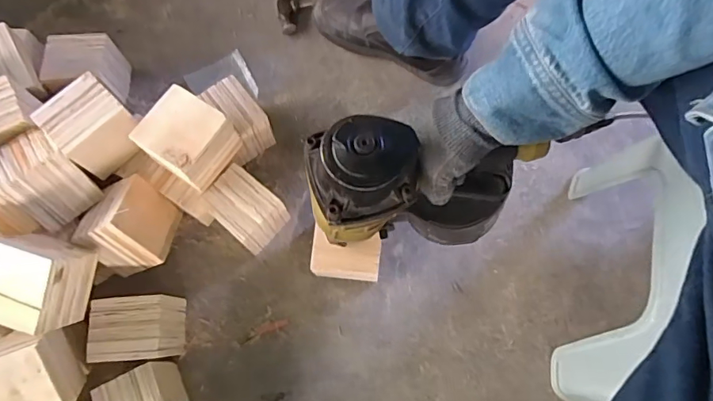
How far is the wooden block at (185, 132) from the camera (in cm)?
65.5
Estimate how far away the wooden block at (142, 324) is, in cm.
68.0
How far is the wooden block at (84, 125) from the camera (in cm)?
66.2
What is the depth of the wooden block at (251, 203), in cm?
72.2
